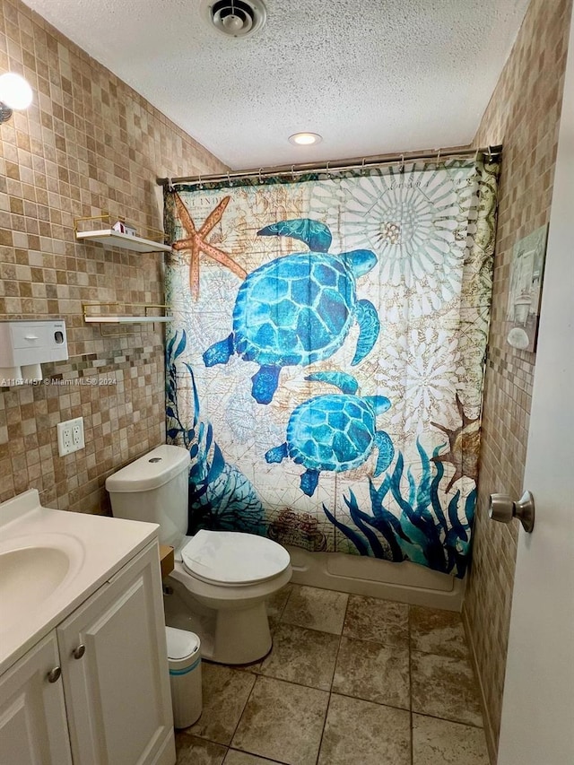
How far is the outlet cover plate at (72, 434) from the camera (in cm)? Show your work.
Edge pixels: (71, 419), (71, 453)
Real size ≈ 12.6 cm
Size in the image = 453 - 419 = 34 px
Focal length ≈ 410 px
Distance from the camera = focal length × real size / size in the image = 410 × 12.6 / 34 = 151.9 cm
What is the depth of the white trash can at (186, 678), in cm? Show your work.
Edge pixels: (181, 629), (189, 728)
Real size ≈ 35.0 cm
Size in the image = √((189 - 181)² + (728 - 629)²) = 99 px
Distance from the camera = focal length × real size / size in the image = 410 × 35.0 / 99 = 144.9 cm
